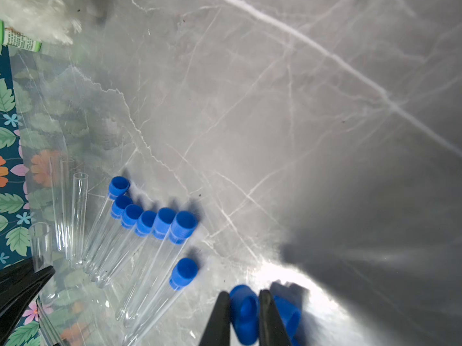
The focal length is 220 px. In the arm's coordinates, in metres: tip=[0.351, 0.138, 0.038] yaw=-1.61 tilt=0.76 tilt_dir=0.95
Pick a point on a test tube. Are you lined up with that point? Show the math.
Test tube: pixel (81, 178)
Spot straight below the gripper: (271, 278)
Offset right in the image: about -0.289 m
Offset up in the image: about 0.037 m
Image right, in the arm's axes = (cos(yaw), sin(yaw)) = (cos(-1.61), sin(-1.61)) = (-0.039, -0.999)
Image up, in the arm's axes = (-sin(yaw), cos(yaw)) = (0.999, -0.039)
Move = offset right * image right + offset up * image up = -0.289 * (-0.039, -0.999) + 0.037 * (0.999, -0.039) = (0.048, 0.287) m
Goal = tip + move = (0.351, 0.138) + (0.048, 0.287) = (0.399, 0.425) m
Length of the move = sqrt(0.048^2 + 0.287^2) = 0.291 m
Lined up (within 0.02 m)? 0.291 >= 0.02, so no
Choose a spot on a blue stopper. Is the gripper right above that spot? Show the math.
Blue stopper: pixel (244, 300)
Spot straight below the gripper: (271, 278)
Offset right in the image: about 0.005 m, ignoring height (the point only appears left of the landing spot because of the viewpoint)
Offset up in the image: about 0.005 m, ignoring height (the point only appears below the landing spot because of the viewpoint)
Image right, in the arm's axes = (cos(yaw), sin(yaw)) = (cos(-1.61), sin(-1.61)) = (-0.039, -0.999)
Image up, in the arm's axes = (-sin(yaw), cos(yaw)) = (0.999, -0.039)
Move = offset right * image right + offset up * image up = 0.005 * (-0.039, -0.999) + 0.005 * (0.999, -0.039) = (0.005, -0.005) m
Goal = tip + move = (0.351, 0.138) + (0.005, -0.005) = (0.356, 0.133) m
Length of the move = sqrt(0.005^2 + (-0.005)^2) = 0.007 m
Lined up (within 0.02 m)? 0.007 < 0.02, so yes
